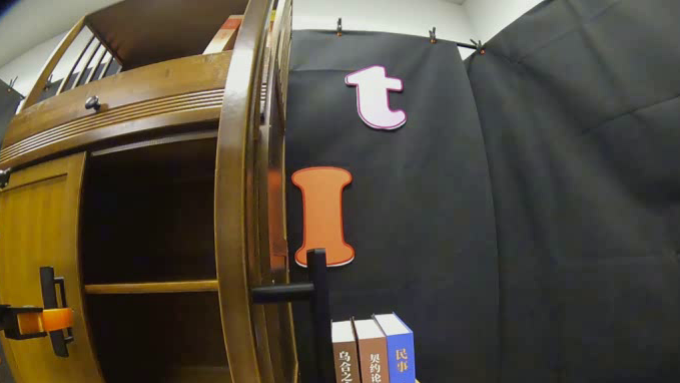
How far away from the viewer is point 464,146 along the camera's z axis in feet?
3.31

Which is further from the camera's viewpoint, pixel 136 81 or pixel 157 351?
pixel 157 351

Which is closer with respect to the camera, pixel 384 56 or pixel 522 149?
pixel 522 149

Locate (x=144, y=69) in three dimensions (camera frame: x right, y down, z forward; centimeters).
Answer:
(-32.4, -25.3, 43.2)

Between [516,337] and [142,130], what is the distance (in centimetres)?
104.9

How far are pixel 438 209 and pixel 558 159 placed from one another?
0.40 metres

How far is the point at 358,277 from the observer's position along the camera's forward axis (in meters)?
0.88

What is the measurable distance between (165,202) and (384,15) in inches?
49.41

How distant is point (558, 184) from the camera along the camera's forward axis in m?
0.73

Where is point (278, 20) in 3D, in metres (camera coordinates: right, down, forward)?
(-0.115, -0.368, 0.512)

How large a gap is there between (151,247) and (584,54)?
1296 mm

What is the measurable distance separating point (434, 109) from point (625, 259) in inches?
31.39

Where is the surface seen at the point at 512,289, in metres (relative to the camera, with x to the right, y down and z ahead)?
(0.517, 0.310, 0.814)

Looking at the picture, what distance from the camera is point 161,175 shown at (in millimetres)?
618

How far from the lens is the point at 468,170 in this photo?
0.98m

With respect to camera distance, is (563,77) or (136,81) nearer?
(136,81)

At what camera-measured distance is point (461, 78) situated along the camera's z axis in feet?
3.66

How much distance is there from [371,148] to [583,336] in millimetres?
857

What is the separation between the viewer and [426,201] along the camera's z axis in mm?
950

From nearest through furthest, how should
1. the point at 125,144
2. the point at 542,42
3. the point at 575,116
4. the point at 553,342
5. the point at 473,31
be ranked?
1. the point at 125,144
2. the point at 553,342
3. the point at 575,116
4. the point at 542,42
5. the point at 473,31

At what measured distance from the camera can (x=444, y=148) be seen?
3.302 ft

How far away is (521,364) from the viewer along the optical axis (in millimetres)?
690

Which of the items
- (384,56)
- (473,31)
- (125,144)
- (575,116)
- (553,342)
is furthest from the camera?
(473,31)
